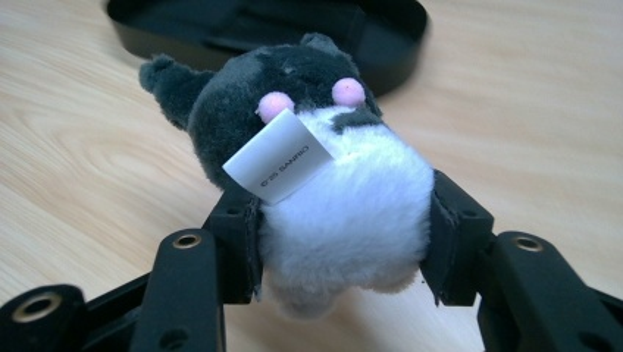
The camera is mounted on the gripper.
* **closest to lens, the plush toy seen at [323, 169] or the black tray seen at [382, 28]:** the plush toy
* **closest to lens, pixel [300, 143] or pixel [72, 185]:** pixel [300, 143]
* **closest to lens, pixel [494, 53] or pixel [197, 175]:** pixel [197, 175]
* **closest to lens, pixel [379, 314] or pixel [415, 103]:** pixel [379, 314]
